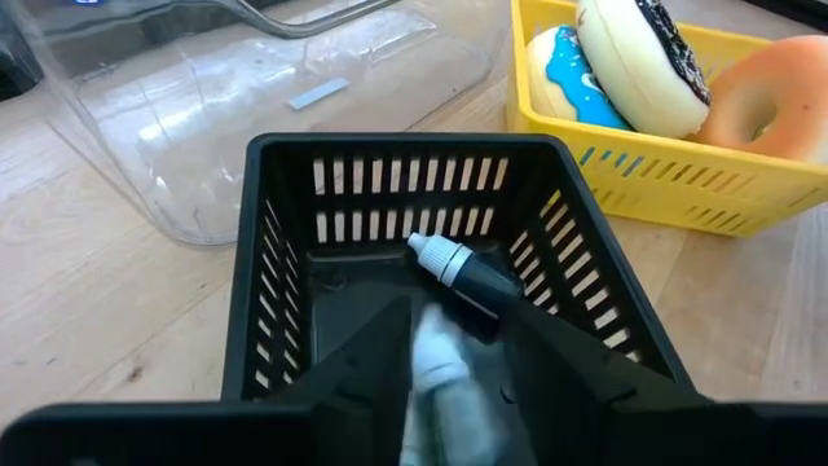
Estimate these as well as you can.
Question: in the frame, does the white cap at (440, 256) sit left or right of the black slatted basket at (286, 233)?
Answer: Right.

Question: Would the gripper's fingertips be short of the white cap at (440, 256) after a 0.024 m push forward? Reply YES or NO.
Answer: YES.

